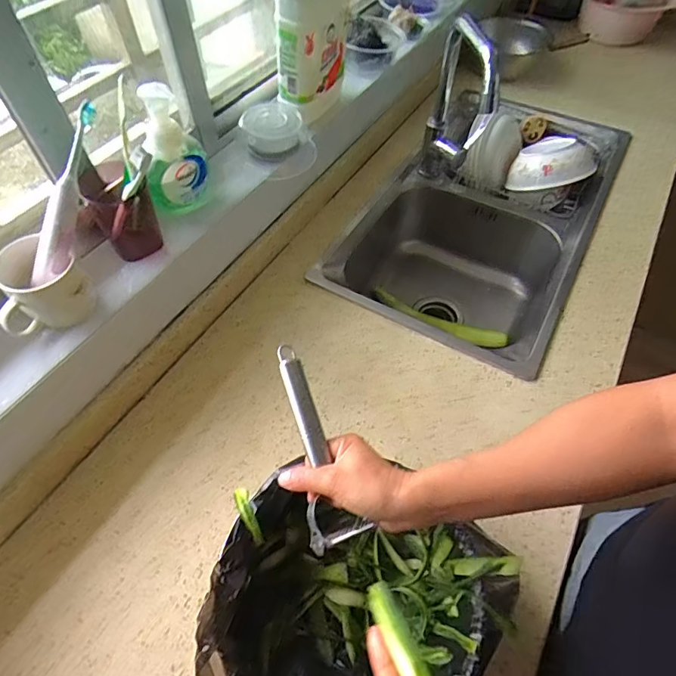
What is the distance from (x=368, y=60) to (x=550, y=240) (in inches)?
19.42

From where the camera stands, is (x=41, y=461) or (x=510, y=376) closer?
(x=41, y=461)

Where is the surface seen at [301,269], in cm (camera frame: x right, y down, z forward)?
(-6.5, -12.1, 79.7)

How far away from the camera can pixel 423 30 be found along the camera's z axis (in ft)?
3.425

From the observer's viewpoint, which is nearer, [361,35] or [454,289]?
[361,35]

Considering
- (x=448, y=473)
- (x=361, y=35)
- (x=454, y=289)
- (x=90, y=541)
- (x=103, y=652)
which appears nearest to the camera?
(x=448, y=473)

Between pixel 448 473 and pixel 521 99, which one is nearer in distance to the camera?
pixel 448 473

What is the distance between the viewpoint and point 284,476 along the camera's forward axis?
386mm

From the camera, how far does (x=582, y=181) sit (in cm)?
91.4

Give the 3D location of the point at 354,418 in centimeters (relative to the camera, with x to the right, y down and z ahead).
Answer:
(2.2, 11.0, 61.9)

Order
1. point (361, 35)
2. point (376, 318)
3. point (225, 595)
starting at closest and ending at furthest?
point (225, 595), point (376, 318), point (361, 35)

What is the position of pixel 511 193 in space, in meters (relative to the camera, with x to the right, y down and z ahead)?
(0.367, -0.305, 0.956)

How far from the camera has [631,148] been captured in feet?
3.224

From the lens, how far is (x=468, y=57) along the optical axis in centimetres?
96.1

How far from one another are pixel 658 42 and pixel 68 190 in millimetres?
1498

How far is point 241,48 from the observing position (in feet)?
3.296

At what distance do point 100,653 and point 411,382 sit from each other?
47.6 centimetres

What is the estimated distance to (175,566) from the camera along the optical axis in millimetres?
511

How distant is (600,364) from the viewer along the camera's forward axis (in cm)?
67.2

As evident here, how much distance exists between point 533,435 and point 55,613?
524 millimetres

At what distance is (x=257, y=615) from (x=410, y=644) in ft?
0.708

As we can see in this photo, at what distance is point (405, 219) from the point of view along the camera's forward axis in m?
1.022

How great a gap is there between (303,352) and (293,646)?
36.8 centimetres
